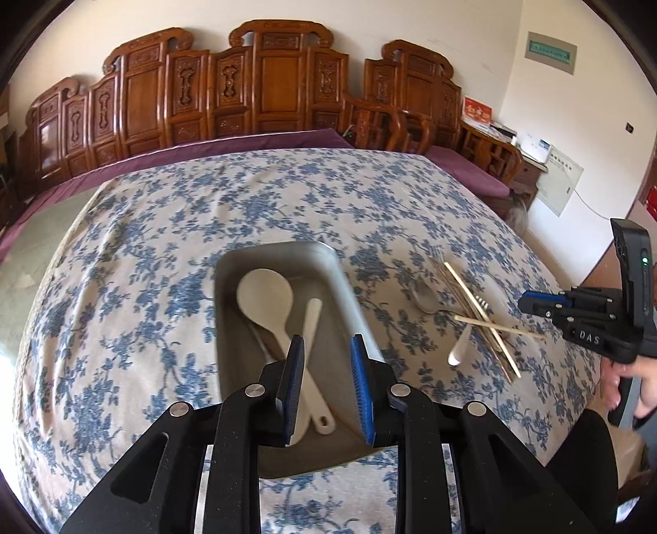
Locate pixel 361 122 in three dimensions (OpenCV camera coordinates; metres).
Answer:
(0.149, -0.689, 0.949)

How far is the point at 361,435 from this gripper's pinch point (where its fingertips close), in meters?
0.118

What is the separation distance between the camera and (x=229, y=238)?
33.7cm

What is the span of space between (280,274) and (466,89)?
6.241 feet

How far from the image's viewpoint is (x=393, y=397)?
0.240ft

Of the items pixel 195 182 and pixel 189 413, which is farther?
pixel 195 182

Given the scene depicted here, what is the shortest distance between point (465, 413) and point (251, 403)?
68 mm

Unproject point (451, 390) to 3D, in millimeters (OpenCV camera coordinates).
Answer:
(127, 115, 220)

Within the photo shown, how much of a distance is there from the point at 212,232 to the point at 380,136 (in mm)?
790

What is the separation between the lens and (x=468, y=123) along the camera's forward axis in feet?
4.239

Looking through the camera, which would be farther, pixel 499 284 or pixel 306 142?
pixel 306 142

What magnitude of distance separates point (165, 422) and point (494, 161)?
5.387 feet

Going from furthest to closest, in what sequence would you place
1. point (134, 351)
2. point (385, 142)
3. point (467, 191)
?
1. point (385, 142)
2. point (467, 191)
3. point (134, 351)

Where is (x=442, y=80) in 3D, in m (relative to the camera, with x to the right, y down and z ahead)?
(0.717, -1.247, 1.092)

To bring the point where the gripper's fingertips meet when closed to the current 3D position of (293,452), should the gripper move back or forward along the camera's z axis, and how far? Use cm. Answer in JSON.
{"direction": "forward", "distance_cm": 3.8}

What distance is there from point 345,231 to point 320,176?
7.67 inches

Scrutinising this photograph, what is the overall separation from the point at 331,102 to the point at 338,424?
1361 millimetres

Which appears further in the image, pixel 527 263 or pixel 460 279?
pixel 527 263

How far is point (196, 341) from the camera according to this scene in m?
0.227

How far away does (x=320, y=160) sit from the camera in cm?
57.0

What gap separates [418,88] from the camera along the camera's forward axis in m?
1.111

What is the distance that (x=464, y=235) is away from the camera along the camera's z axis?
0.422 metres

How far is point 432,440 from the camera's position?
5.4cm

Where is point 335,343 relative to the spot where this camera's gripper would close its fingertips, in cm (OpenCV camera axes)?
(0.8, 2.9, 11.7)

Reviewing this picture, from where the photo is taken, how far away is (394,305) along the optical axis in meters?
0.291

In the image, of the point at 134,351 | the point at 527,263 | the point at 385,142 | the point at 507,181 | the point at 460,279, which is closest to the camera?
the point at 134,351

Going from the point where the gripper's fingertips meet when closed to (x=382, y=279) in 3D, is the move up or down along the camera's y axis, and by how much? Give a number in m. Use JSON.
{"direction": "up", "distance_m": 0.035}
